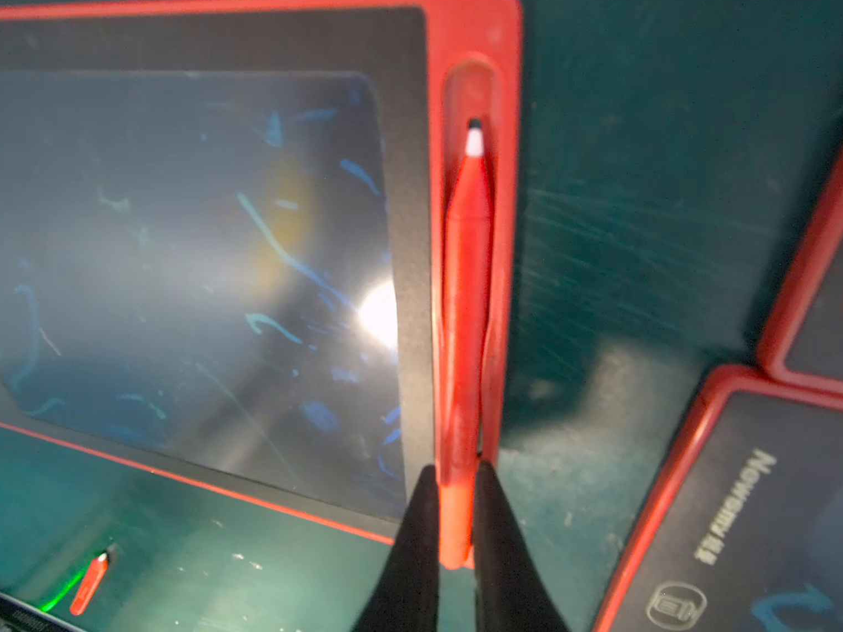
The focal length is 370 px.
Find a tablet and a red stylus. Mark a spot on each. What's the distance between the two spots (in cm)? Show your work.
Tablet: at (179, 165), depth ≈ 8.9 cm
Red stylus: at (468, 223), depth ≈ 7.0 cm
Gap in the image plane ≈ 6.9 cm
Depth gap = 8.9 - 7.0 = 1.9 cm
Total distance = √(gap in the image plane² + depth gap²) = √(6.9² + 1.9²) = 7.2 cm
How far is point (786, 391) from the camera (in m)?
0.073
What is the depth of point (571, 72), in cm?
6.2
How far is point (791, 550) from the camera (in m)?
0.089
